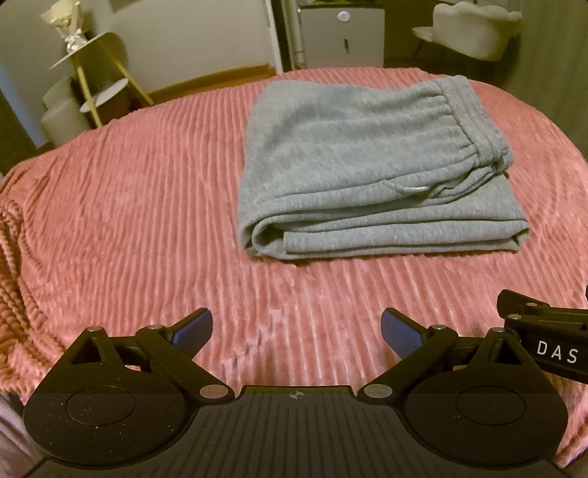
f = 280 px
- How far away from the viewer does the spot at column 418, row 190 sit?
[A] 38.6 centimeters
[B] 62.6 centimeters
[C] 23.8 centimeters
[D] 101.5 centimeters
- [C]
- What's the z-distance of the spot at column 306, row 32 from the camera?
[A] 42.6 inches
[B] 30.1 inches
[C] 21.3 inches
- [A]
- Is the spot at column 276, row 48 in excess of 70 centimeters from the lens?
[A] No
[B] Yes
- [B]
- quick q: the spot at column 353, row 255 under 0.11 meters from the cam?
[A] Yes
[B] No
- [B]
